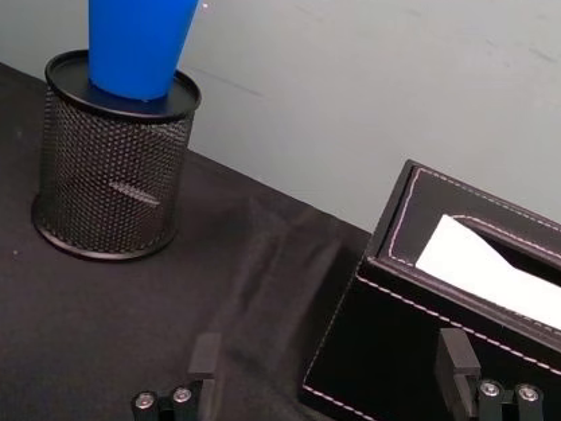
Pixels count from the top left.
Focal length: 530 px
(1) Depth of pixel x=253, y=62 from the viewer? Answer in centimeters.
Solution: roughly 71.4 cm
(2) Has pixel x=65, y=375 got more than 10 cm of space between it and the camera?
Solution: yes
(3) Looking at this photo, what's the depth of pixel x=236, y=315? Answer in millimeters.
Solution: roughly 310 mm
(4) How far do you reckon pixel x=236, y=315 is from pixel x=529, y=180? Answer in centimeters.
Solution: roughly 50.3 cm
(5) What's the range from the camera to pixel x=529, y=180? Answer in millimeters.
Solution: roughly 665 mm
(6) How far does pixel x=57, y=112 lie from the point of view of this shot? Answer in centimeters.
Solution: roughly 27.4 cm
